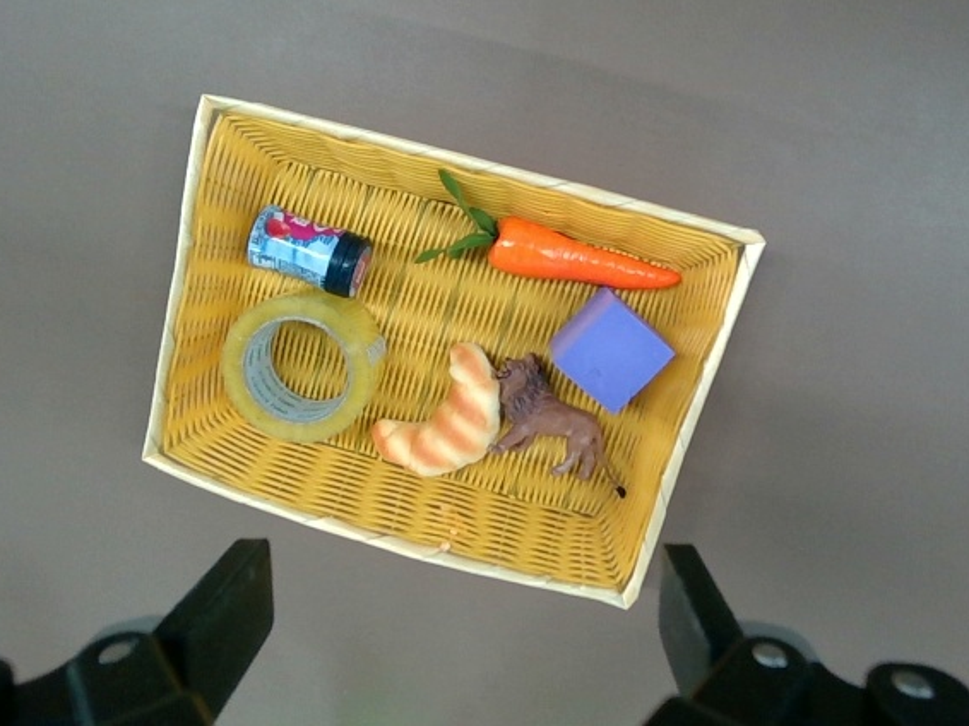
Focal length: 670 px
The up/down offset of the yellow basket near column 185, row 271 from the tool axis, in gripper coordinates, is 5.7 cm up.
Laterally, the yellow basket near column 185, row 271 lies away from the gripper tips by 22.1 cm left.
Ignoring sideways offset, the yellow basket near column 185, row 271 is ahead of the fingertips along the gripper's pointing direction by 31.5 cm.
